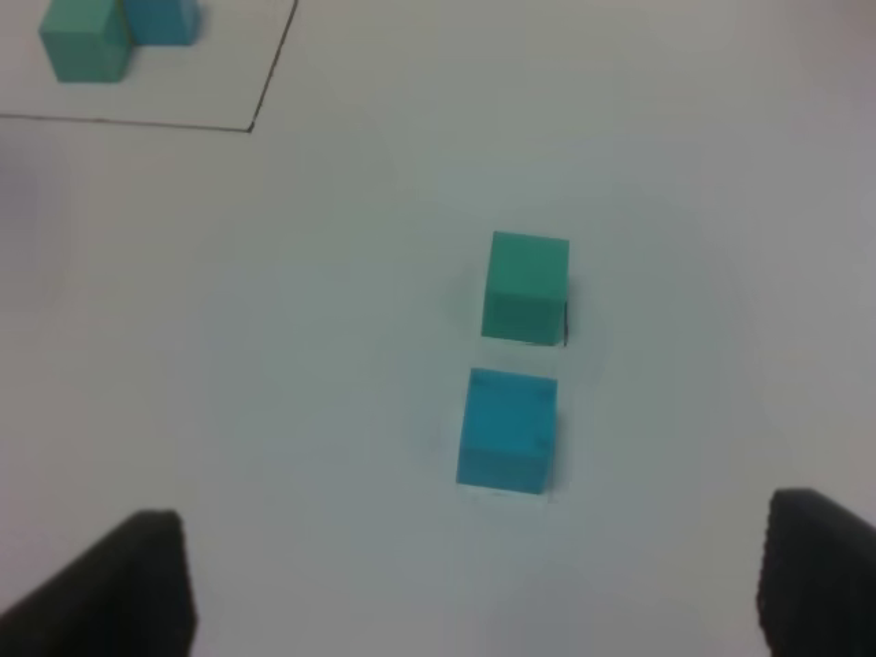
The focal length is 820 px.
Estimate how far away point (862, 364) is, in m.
0.420
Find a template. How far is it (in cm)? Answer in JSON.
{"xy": [86, 37], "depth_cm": 50.1}
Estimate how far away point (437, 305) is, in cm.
43.9
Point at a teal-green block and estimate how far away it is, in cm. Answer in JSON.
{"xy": [526, 284], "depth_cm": 39.9}
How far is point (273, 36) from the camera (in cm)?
56.8
